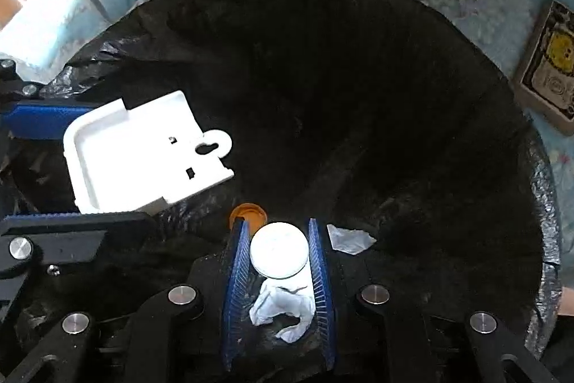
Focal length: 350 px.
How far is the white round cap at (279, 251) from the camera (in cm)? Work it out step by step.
Real size ~ 2.0 cm
Edge pixels: (279, 222), (279, 279)
Apparent size = 279 - 222 = 57 px
Depth = focal length * real size / apparent size = 350 * 2.0 / 57 = 12.3 cm
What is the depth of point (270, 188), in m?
0.252
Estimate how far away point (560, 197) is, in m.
0.223
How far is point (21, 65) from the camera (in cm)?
49.0
